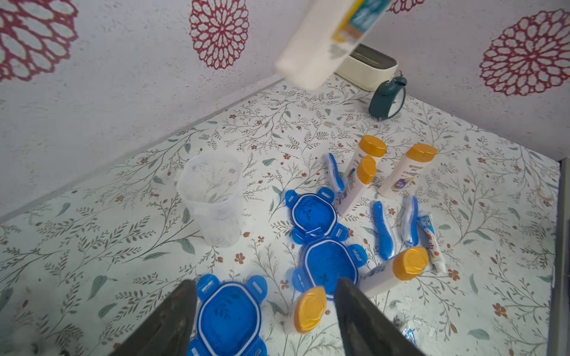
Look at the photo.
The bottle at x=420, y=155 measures 3.9 centimetres across.
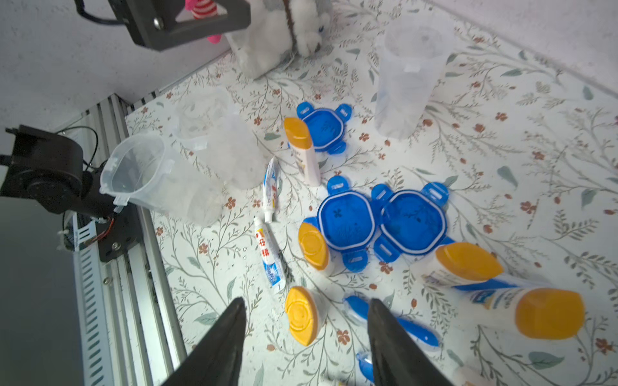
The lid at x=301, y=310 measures 2.4 centimetres across.
